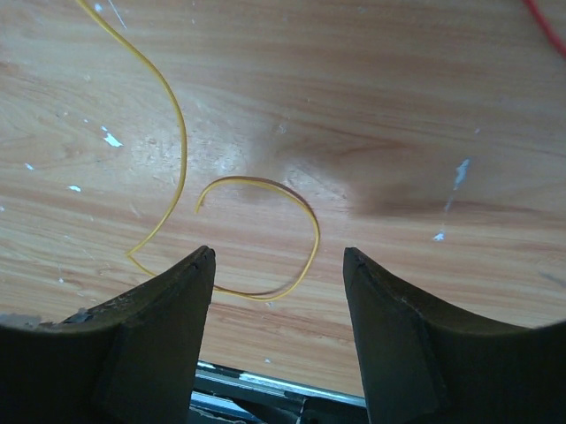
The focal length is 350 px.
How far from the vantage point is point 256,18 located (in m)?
0.123

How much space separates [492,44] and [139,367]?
0.462ft

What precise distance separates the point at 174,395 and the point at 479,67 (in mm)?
144

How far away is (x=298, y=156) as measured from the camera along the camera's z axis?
15.0 cm

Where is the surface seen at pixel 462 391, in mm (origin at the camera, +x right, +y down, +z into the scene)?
(31, 31, 58)

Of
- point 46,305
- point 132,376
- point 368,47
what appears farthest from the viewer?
point 46,305

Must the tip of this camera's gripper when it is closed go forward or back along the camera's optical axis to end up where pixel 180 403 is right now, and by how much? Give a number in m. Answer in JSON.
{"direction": "back", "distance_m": 0.047}

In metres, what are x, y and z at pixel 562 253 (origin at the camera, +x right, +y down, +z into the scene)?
(0.126, 0.019, 0.152)

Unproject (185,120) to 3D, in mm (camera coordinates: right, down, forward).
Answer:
(-42, -39, 150)

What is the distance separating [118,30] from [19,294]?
8.60 inches

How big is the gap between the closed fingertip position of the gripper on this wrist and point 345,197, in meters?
0.045

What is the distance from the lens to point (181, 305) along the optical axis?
10.0 cm

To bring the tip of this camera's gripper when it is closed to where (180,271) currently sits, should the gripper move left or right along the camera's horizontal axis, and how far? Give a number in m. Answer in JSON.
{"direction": "left", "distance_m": 0.026}

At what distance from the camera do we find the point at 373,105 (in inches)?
5.21

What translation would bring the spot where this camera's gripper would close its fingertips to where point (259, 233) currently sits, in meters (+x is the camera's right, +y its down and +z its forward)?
(-0.004, -0.007, 0.028)

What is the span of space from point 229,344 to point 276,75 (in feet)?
0.593

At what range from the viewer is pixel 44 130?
0.166m

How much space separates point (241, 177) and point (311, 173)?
0.108 ft

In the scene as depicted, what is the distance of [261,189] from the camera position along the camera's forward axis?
162 mm

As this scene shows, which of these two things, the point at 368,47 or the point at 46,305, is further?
the point at 46,305

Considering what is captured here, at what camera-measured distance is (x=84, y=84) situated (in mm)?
149

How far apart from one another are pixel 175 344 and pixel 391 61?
0.118m

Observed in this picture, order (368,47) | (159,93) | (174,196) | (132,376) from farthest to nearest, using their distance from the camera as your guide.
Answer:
(174,196), (159,93), (368,47), (132,376)

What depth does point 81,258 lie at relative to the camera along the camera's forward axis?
21.4 centimetres

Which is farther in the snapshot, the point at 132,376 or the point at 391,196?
the point at 391,196

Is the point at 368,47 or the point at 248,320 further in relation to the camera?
the point at 248,320

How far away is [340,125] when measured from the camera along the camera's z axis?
0.456ft
